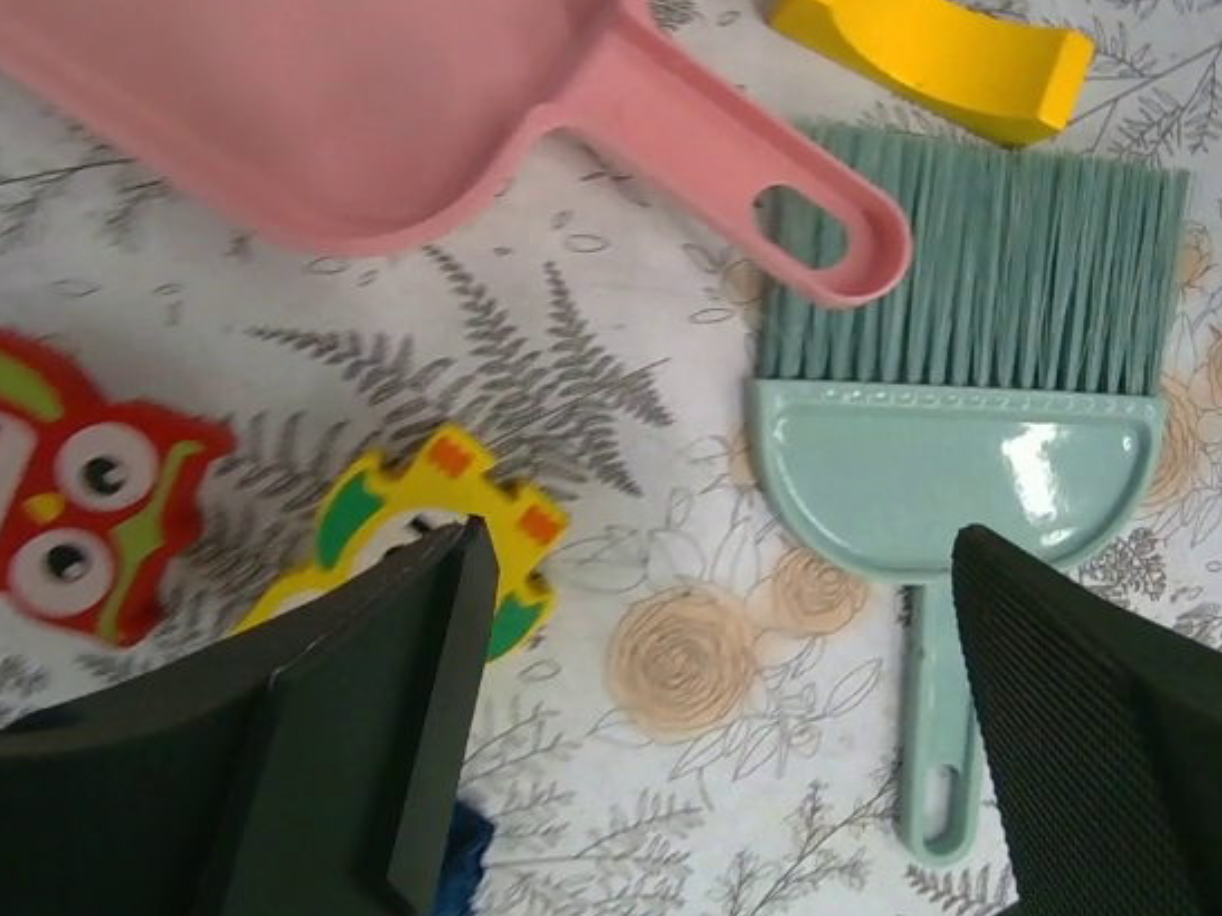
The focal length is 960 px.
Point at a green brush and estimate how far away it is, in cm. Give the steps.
Pixel: (959, 405)
Opposite edges: (899, 831), (992, 147)
Apparent size = sqrt((992 - 899)^2 + (831 - 147)^2) = 690 px
Physical size: about 18.8 cm
Distance = focal length * physical size / apparent size = 960 * 18.8 / 690 = 26.2 cm
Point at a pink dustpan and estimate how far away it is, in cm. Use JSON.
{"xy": [320, 34], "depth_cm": 21.4}
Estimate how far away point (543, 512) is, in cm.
21.7
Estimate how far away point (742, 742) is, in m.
0.253
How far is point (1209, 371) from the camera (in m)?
0.284
